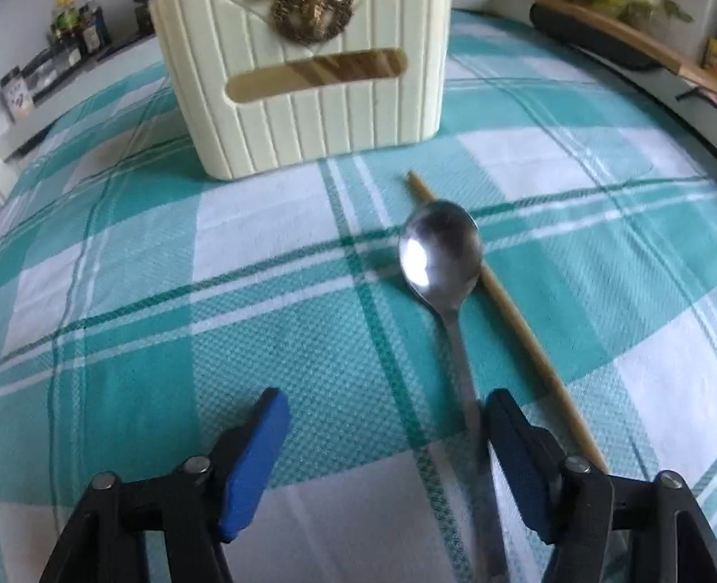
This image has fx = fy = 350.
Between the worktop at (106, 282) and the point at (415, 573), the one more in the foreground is the point at (415, 573).
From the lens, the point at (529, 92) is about 26.4 centimetres away.
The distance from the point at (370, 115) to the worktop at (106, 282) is 18.1 centimetres.
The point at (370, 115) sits 18.5 centimetres from the camera.
